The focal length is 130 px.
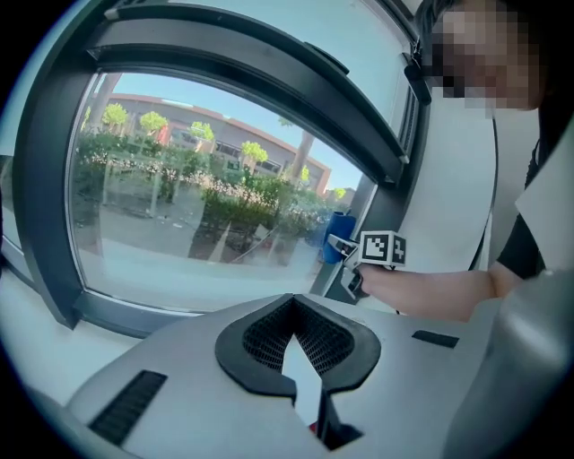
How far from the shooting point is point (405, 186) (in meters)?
0.364

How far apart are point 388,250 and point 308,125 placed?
1.023 ft

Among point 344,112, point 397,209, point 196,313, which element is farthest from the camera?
point 397,209

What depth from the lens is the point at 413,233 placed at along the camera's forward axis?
13.82 inches

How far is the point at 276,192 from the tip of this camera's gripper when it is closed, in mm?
268

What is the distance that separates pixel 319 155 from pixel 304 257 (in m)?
0.316

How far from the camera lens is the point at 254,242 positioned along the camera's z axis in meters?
0.352

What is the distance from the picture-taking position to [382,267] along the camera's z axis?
0.785 ft

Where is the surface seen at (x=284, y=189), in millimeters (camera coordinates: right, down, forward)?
(-15, -99, 338)

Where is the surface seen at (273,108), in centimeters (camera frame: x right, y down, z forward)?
(-3.7, -25.6, 23.1)

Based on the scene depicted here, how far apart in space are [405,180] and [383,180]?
3.09 inches

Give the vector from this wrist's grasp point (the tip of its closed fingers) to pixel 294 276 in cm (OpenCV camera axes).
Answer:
(0.6, 11.4, 34.3)

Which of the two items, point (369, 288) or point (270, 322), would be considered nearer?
point (270, 322)

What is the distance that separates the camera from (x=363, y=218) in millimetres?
476

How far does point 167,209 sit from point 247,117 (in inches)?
10.29

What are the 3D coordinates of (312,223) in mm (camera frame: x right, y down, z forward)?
(68, -14, 415)

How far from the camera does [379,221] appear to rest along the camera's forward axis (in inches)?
16.90

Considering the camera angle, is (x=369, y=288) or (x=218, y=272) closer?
(x=369, y=288)

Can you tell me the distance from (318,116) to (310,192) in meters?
0.194

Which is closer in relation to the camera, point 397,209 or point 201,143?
point 201,143

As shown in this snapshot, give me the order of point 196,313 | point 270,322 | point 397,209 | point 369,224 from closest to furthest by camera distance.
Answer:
point 270,322
point 196,313
point 397,209
point 369,224

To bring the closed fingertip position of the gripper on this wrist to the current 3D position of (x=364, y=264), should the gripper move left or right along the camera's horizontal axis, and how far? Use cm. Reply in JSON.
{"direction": "right", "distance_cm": 14.1}

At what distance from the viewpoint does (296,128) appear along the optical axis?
0.929 ft

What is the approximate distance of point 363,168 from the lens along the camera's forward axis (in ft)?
1.260

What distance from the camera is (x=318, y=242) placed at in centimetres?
45.1

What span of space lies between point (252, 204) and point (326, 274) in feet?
1.204

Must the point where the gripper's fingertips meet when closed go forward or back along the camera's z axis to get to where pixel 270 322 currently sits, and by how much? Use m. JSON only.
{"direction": "back", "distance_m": 0.036}
